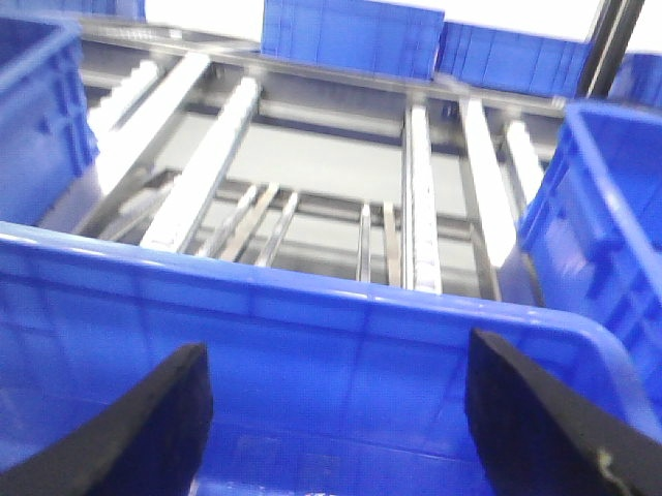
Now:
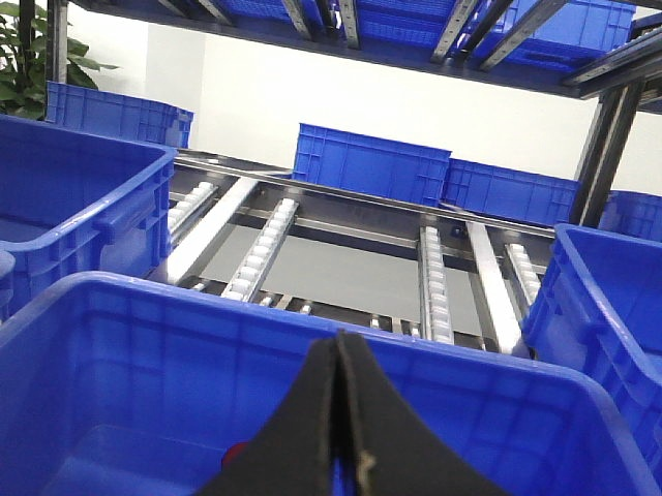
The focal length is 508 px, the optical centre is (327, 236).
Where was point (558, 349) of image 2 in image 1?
[558, 259]
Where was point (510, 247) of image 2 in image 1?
[509, 127]
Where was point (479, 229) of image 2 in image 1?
[474, 110]
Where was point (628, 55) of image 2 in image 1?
out of view
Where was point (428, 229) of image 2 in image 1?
[415, 113]
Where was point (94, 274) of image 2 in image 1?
out of view
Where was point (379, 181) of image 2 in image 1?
[361, 53]
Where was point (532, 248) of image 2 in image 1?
[535, 127]
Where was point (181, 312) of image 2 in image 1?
[54, 264]
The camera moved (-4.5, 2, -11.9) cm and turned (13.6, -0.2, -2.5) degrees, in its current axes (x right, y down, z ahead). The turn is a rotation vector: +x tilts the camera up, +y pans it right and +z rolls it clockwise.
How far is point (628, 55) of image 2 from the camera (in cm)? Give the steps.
In image 1: out of view, so can't triangulate
Estimated depth ≈ 141.6 cm
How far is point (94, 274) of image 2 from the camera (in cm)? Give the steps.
In image 1: out of view, so can't triangulate
Estimated depth ≈ 41.6 cm
